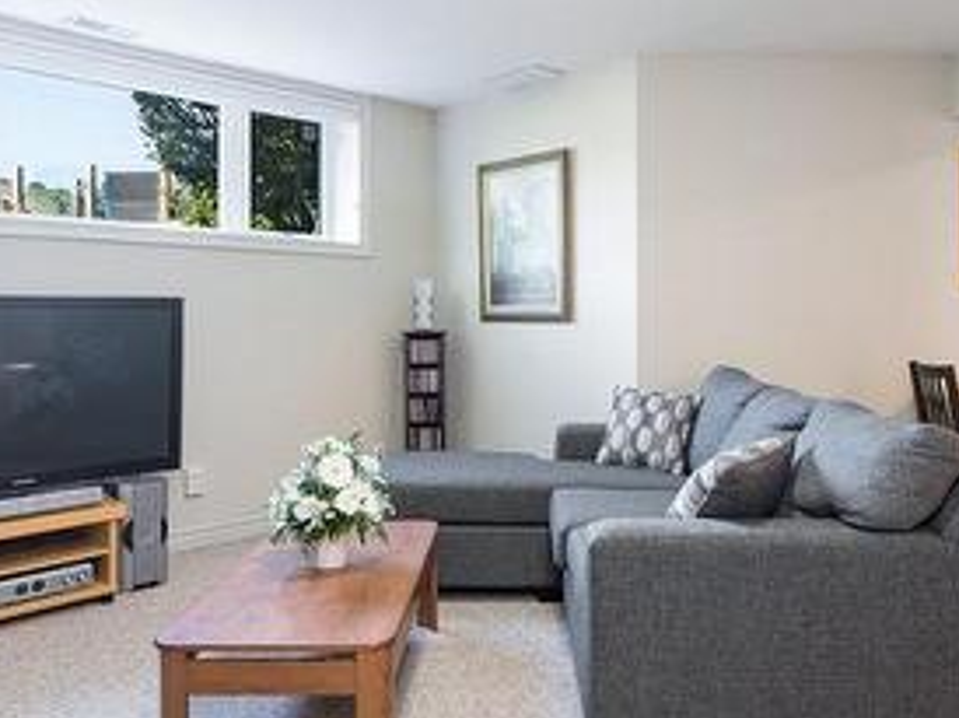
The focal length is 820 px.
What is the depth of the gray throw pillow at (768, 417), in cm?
302.5
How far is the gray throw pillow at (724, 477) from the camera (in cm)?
216.4
